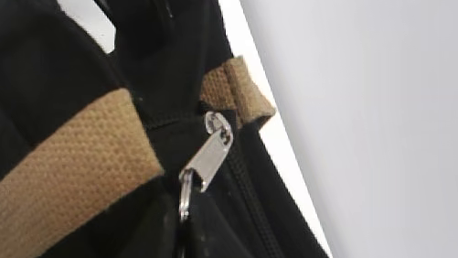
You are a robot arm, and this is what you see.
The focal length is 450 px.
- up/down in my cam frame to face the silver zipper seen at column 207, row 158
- To line up on the silver zipper seen at column 207, row 158, the camera view shows the gripper should go up.
